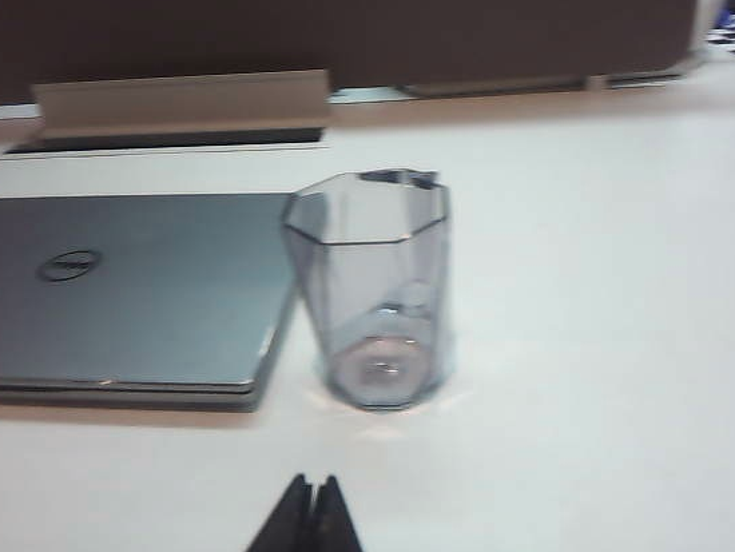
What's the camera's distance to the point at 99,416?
0.327 metres

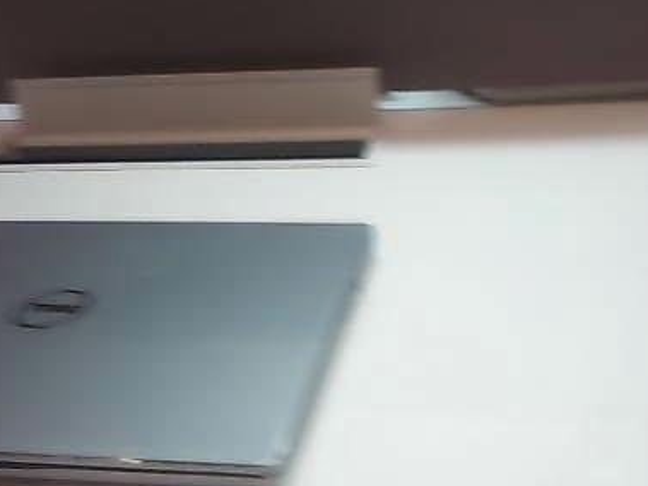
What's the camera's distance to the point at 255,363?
0.374 metres

